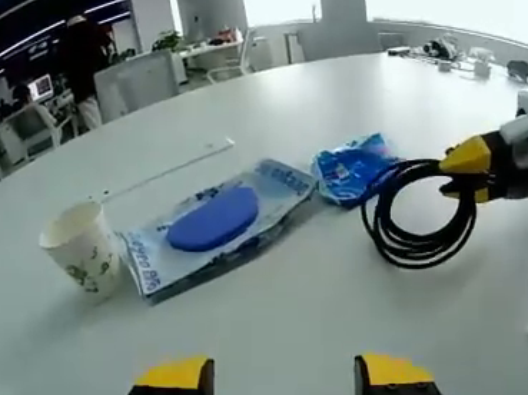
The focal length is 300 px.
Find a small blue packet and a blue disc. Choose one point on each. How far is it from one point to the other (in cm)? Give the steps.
Small blue packet: pixel (346, 171), depth ≈ 36.9 cm
Blue disc: pixel (215, 222), depth ≈ 31.2 cm
Offset across the image ≈ 16.4 cm
Depth offset = 36.9 − 31.2 = 5.7 cm
Straight-line distance = √(offset across the image² + depth offset²) = √(16.4² + 5.7²) = 17.4 cm
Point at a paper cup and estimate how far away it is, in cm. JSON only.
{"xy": [79, 239], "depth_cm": 21.4}
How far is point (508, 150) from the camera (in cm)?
14.1
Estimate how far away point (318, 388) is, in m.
0.180
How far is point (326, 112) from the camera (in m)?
0.585
